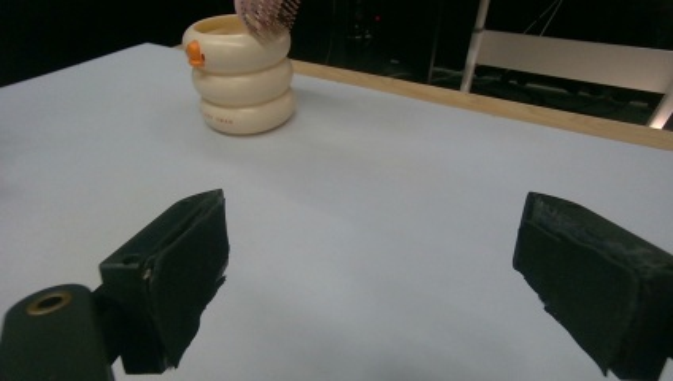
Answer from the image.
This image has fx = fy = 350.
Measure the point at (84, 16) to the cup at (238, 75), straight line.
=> 1134mm
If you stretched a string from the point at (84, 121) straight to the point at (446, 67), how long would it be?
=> 1590mm
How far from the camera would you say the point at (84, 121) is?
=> 388mm
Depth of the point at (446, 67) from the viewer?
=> 1653mm
